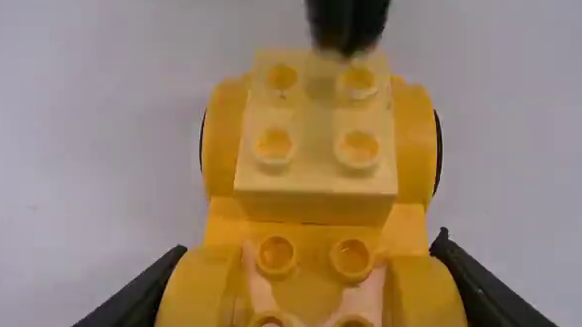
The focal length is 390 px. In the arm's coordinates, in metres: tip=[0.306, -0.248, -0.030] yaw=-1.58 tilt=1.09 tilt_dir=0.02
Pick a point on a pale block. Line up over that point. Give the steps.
Pale block: pixel (318, 179)
Spot straight below the gripper: (312, 264)
Gap right in the picture ≈ 0.003 m
Gap up in the picture ≈ 0.007 m
Picture right, in the arm's axes = (cos(yaw), sin(yaw)) = (cos(-1.58), sin(-1.58)) = (-0.009, -1.000)
Picture up, in the arm's axes = (-sin(yaw), cos(yaw)) = (1.000, -0.009)
Move = gap right × picture right + gap up × picture up = 0.003 × (-0.009, -1.000) + 0.007 × (1.000, -0.009) = (0.007, -0.003) m
New position = tip + move = (0.306, -0.248) + (0.007, -0.003) = (0.313, -0.251) m
Length of the move = √(0.007² + (-0.003)²) = 0.008 m
Lined up before the move (within 0.02 m)? 0.008 < 0.02, so yes
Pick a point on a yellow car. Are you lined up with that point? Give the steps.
Yellow car: pixel (316, 223)
Spot straight below the gripper: (312, 264)
Gap right in the picture ≈ 0.002 m
Gap up in the picture ≈ 0.004 m
Picture right, in the arm's axes = (cos(yaw), sin(yaw)) = (cos(-1.58), sin(-1.58)) = (-0.009, -1.000)
Picture up, in the arm's axes = (-sin(yaw), cos(yaw)) = (1.000, -0.009)
Move = gap right × picture right + gap up × picture up = 0.002 × (-0.009, -1.000) + 0.004 × (1.000, -0.009) = (0.004, -0.002) m
New position = tip + move = (0.306, -0.248) + (0.004, -0.002) = (0.310, -0.250) m
Length of the move = √(0.004² + (-0.002)²) = 0.004 m
Lined up (within 0.02 m)? 0.004 < 0.02, so yes
